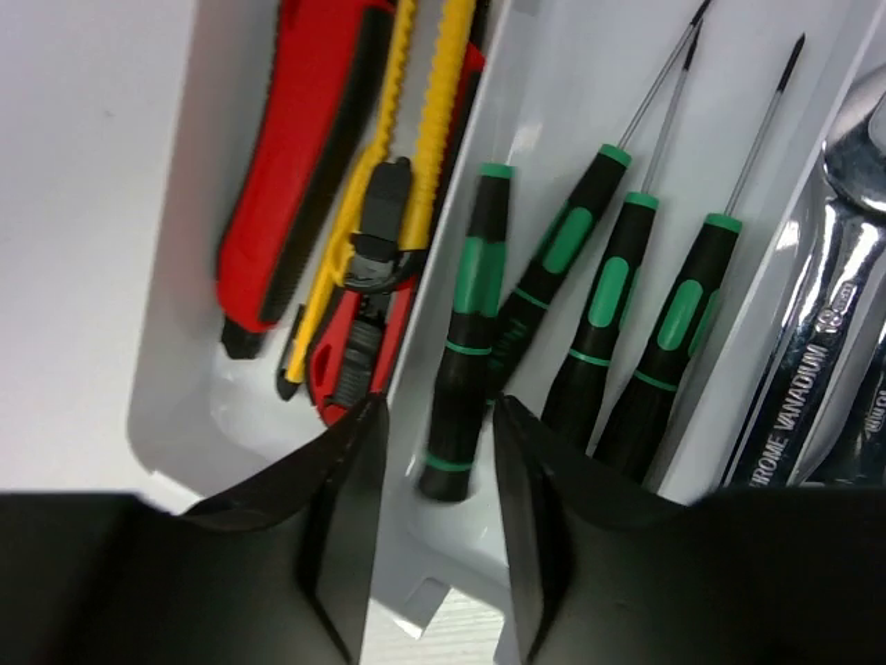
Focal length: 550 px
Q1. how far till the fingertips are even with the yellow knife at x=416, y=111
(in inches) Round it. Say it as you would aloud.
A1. Three inches

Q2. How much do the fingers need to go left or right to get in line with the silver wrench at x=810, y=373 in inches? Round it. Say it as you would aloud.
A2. Right four inches

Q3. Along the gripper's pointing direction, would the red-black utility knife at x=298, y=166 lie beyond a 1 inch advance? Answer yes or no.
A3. Yes

